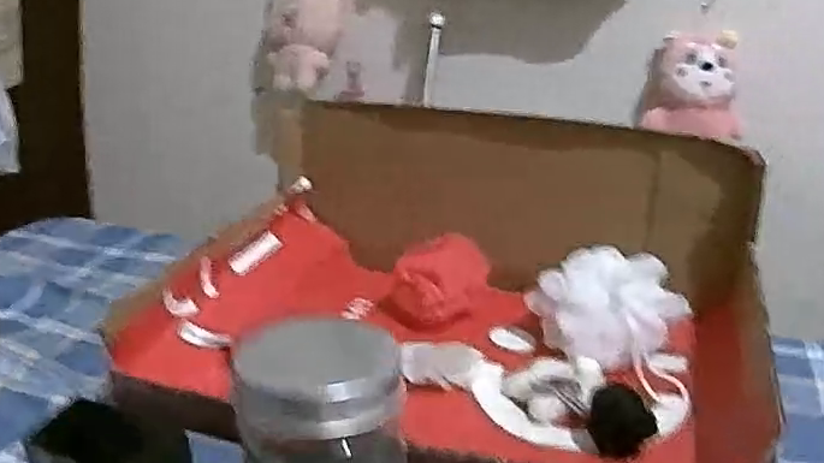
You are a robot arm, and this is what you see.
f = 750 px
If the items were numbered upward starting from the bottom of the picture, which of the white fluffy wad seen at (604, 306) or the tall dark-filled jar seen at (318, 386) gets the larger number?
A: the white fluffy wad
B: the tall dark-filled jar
A
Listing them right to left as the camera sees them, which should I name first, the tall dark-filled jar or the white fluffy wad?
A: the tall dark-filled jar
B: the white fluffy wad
B
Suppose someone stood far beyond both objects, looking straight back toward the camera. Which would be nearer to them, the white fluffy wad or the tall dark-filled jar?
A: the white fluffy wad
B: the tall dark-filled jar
A
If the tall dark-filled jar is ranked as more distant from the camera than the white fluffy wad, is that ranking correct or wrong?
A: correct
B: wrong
B
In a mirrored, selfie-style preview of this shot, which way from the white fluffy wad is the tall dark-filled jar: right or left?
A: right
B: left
A
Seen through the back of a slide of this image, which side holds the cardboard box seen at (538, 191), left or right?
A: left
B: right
A
